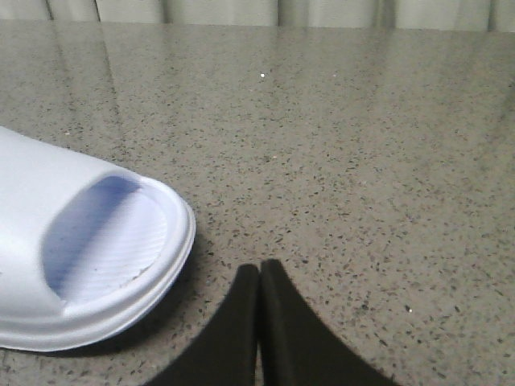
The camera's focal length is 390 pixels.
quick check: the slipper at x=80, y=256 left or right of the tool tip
left
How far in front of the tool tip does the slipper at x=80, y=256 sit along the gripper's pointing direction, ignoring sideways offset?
1.7 in
